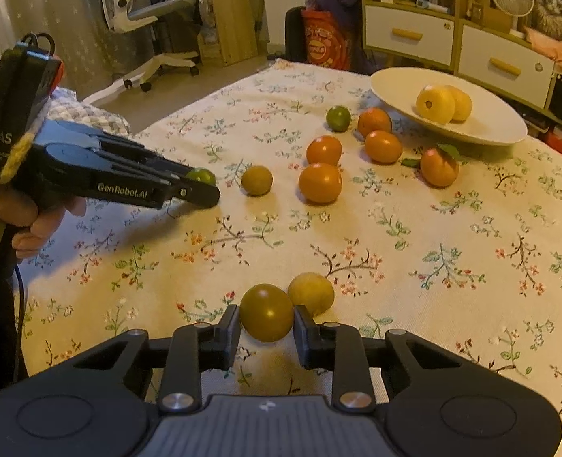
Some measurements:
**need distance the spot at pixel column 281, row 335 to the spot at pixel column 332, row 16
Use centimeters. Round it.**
140

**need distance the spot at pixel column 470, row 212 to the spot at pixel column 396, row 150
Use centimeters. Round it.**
9

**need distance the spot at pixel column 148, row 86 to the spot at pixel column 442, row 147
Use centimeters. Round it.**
179

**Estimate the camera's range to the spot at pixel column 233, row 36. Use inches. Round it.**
62

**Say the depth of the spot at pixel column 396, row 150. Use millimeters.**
269

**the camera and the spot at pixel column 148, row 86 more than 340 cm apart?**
Nope.

